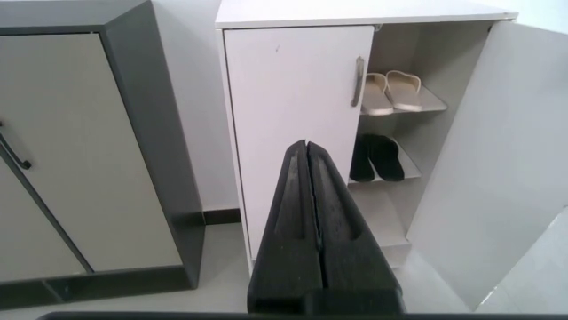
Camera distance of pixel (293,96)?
about 53.6cm
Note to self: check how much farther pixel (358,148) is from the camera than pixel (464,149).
about 22.2cm
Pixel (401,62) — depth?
about 81.6cm
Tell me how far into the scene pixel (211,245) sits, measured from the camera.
about 103.6cm
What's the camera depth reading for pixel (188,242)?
about 85.3cm
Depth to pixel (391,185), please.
about 98.9cm
